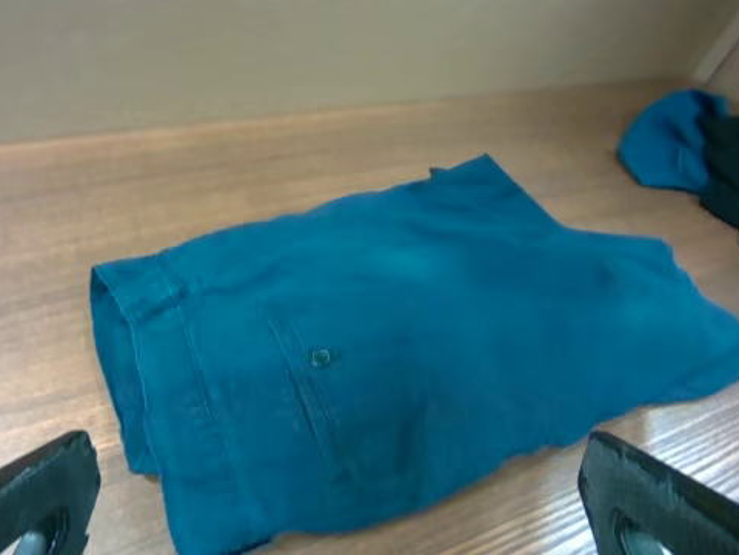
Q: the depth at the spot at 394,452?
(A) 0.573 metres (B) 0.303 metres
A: B
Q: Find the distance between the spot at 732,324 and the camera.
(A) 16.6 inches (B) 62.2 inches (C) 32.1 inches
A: A
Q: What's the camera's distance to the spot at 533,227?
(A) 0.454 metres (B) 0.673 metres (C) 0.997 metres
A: A
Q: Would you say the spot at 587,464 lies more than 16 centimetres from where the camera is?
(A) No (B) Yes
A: A
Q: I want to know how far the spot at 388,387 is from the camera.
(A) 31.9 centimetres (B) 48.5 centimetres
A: A
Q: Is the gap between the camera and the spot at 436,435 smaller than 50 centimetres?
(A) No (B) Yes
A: B
